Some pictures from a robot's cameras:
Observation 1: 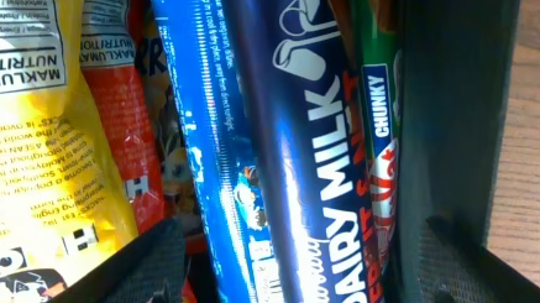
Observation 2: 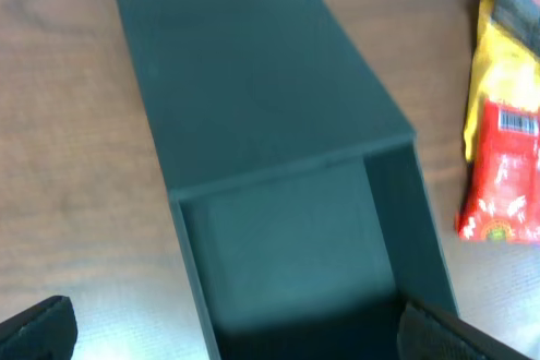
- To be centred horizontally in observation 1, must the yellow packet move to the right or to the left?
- Right.
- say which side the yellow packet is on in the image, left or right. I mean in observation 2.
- Right.
